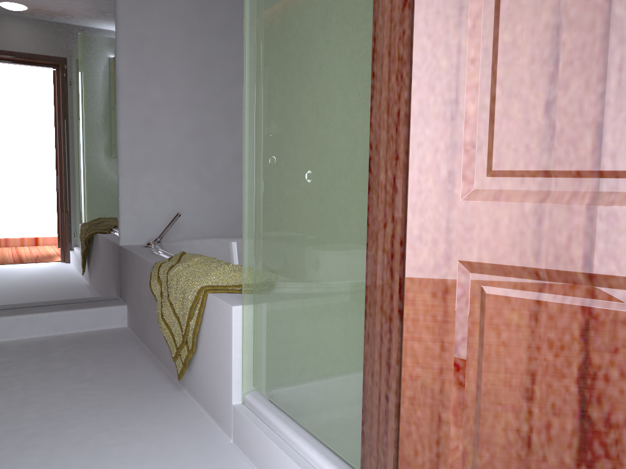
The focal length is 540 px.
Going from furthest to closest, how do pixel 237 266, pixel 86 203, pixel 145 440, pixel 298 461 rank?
pixel 86 203, pixel 237 266, pixel 145 440, pixel 298 461

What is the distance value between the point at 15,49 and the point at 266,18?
195cm

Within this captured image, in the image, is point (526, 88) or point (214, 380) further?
point (214, 380)

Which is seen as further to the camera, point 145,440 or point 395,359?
point 145,440

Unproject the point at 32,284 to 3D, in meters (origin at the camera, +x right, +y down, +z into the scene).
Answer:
(-1.56, 0.28, 3.00)

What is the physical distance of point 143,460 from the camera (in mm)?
1646

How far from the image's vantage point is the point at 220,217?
3551 mm

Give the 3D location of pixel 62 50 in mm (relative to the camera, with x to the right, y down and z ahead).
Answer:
(-1375, -1010, 2971)

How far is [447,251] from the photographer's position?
815 mm

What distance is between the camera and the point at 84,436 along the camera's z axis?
1.79 meters

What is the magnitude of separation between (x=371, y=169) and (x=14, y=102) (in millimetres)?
2587

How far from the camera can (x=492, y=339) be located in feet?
2.59

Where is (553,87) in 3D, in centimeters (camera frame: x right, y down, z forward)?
(32, -20, 72)

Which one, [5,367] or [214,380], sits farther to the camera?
[5,367]

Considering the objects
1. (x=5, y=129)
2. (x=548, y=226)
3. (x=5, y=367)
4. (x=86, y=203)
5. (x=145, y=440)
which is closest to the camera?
(x=548, y=226)

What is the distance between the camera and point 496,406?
794 mm

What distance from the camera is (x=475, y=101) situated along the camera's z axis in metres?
0.78

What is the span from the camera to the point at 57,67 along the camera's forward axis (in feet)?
9.73

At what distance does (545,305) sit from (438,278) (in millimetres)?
155

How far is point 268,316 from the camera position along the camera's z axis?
5.39 ft

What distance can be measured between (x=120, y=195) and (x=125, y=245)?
30 cm

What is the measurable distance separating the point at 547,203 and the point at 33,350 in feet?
8.65

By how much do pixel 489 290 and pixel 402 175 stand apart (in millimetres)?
231
